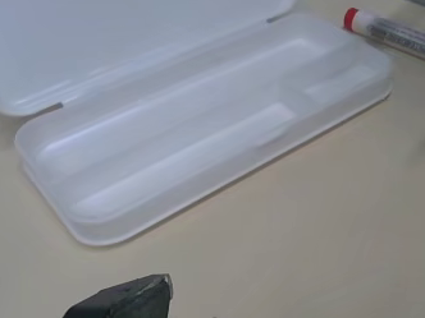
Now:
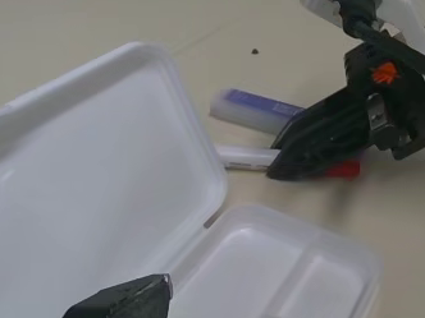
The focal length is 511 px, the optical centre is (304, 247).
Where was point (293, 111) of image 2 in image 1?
out of view
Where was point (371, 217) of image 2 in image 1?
out of view
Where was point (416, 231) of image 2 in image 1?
out of view
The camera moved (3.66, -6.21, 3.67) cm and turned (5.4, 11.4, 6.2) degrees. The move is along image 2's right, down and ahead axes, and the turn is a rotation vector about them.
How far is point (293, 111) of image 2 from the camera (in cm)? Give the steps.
In image 1: out of view, so can't triangulate
Estimated depth: about 34.8 cm
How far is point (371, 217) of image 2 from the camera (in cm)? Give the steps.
In image 1: out of view, so can't triangulate
Estimated depth: about 29.7 cm
